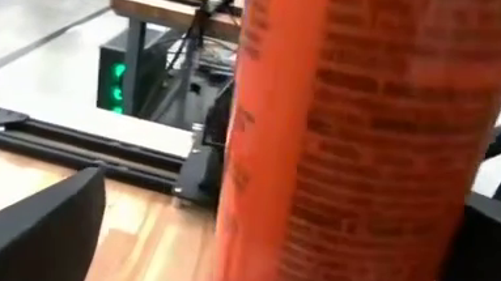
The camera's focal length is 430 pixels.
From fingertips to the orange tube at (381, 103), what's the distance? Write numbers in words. fifty-two millimetres
